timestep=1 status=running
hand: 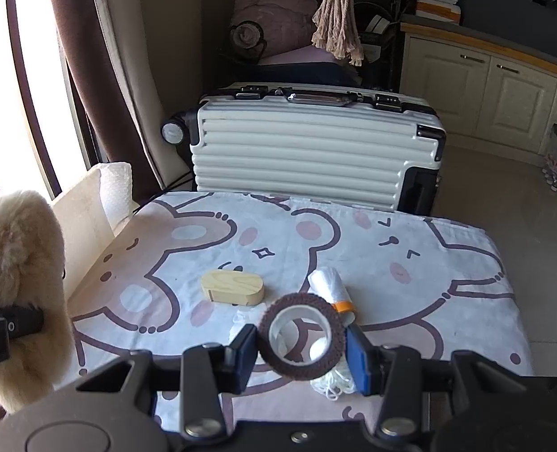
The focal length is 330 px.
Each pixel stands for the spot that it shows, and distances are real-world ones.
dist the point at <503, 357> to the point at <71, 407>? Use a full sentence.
A straight line from the point at <503, 357> to the point at <71, 407> would be 0.434 metres long.
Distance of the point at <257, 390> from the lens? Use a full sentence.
Measured from the camera, the point at <257, 390> is 0.315 metres away.
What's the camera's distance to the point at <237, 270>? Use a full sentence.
Looking through the camera, the point at <237, 270> is about 0.448 metres away.
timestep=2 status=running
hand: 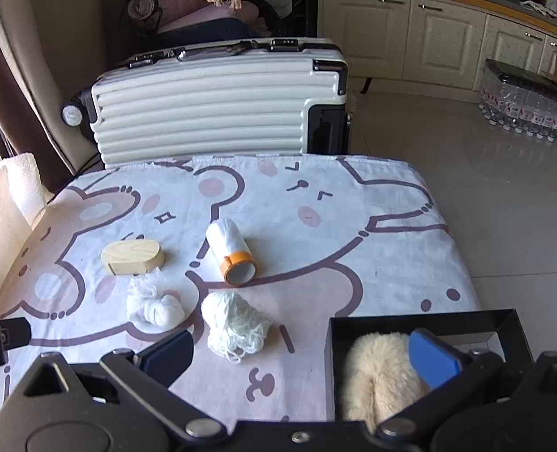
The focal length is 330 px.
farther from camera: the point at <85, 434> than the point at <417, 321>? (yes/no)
No
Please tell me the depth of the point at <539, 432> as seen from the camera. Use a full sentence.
The depth of the point at <539, 432> is 0.040 metres.
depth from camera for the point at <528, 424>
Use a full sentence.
By my estimate, the point at <528, 424> is 0.043 metres from the camera.
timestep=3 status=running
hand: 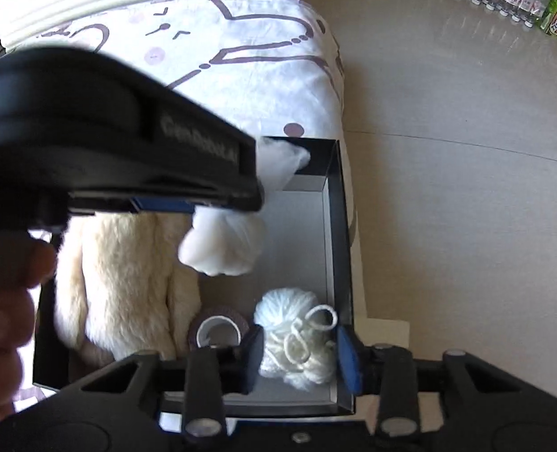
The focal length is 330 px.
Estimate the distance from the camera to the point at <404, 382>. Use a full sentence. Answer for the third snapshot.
Measured from the camera, the point at <404, 382> is 0.069 metres away.
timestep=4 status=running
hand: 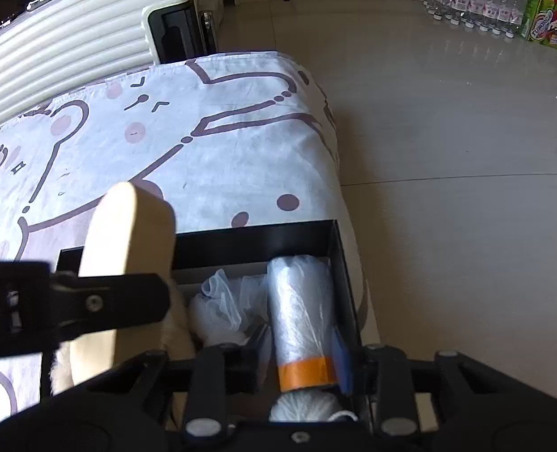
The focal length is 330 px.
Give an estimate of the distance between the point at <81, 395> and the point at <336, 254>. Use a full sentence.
The distance of the point at <81, 395> from the point at <336, 254> is about 0.161 metres.
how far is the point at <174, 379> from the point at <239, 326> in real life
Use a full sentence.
A straight line from the point at <239, 326> to the point at <174, 379> would be 0.109 metres long.
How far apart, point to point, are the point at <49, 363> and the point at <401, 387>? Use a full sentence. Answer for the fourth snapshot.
The real-world distance between the point at <49, 363> and the point at <401, 387> is approximately 0.171 metres.
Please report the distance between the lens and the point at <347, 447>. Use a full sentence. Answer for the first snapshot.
Along the camera's viewing axis, the point at <347, 447> is 0.049 metres out.
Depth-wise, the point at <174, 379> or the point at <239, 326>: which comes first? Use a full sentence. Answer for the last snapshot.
When the point at <174, 379> and the point at <239, 326> are compared by distance to the camera, the closer is the point at <174, 379>.
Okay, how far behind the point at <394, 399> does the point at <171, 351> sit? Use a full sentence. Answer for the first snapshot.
The distance from the camera to the point at <171, 351> exceeds that to the point at <394, 399> by 0.263 metres.
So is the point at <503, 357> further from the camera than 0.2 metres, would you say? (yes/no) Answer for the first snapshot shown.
Yes
